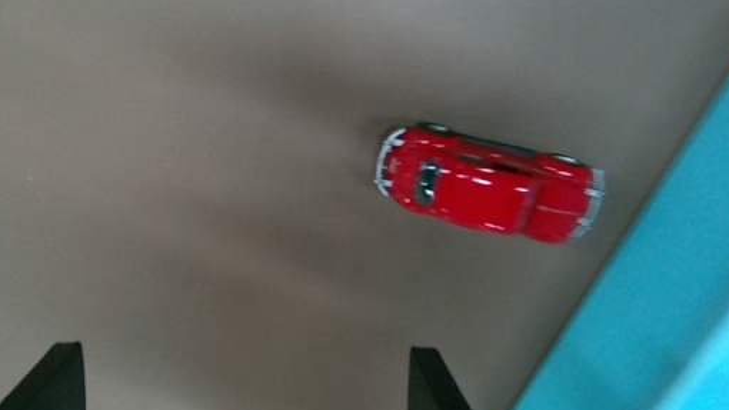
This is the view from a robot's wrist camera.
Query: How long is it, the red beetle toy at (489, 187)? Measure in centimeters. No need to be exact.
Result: Around 11 cm, longest side.
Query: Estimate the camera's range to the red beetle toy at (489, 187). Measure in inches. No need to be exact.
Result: Estimated at 10 in.
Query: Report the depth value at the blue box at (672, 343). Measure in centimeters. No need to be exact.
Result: Roughly 22 cm.
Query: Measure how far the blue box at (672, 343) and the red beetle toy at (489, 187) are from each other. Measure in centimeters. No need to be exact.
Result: They're about 10 cm apart.
